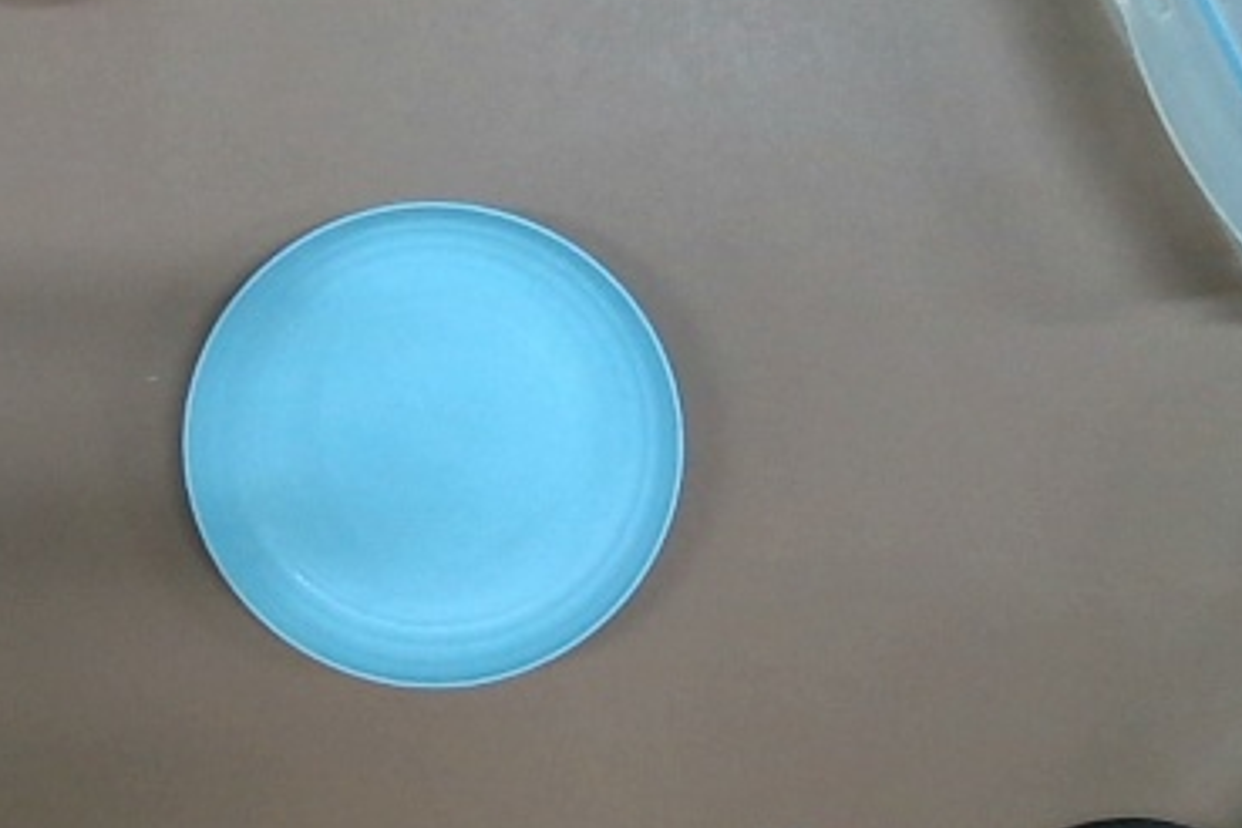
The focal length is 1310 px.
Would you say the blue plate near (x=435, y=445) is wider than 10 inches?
No.

